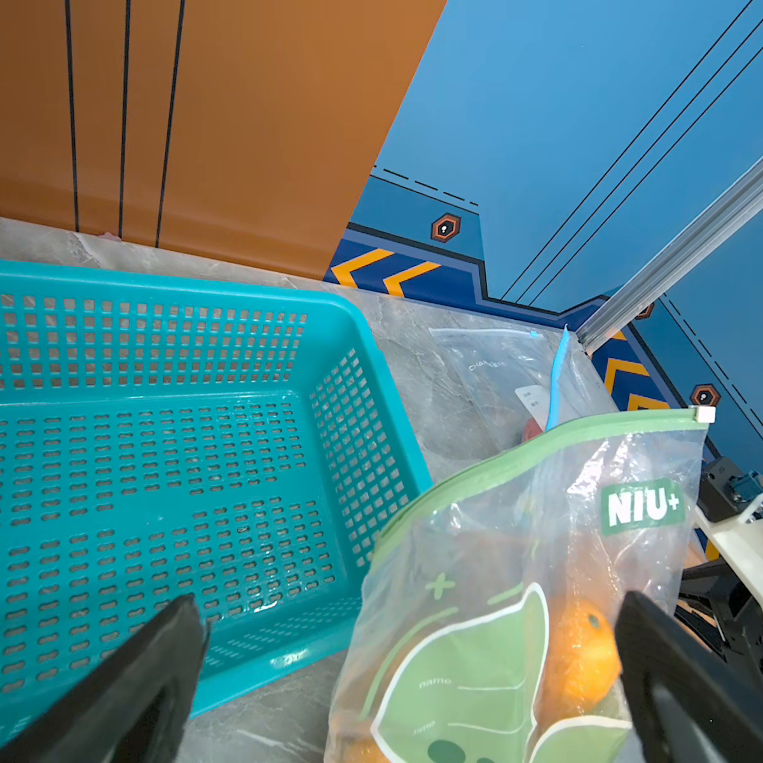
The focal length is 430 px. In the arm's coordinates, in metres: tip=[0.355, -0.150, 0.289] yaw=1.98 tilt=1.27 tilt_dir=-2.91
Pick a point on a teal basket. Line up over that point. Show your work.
Teal basket: at (96, 443)
Spot straight below the gripper: (199, 735)
Offset right in the picture ≈ -0.128 m
Offset up in the picture ≈ 0.161 m
Picture right, in the arm's axes = (cos(yaw), sin(yaw)) = (cos(1.98), sin(1.98)) = (-0.398, 0.917)
Picture up, in the arm's axes = (-sin(yaw), cos(yaw)) = (-0.917, -0.398)
Move = offset right × picture right + offset up × picture up = -0.128 × (-0.398, 0.917) + 0.161 × (-0.917, -0.398) = (-0.097, -0.181) m
Goal = tip + move = (0.355, -0.150) + (-0.097, -0.181) = (0.258, -0.331) m
Length of the move = √((-0.097)² + (-0.181)²) = 0.205 m
Lined up before the move (within 0.02 m)? 0.205 ≥ 0.02, so no
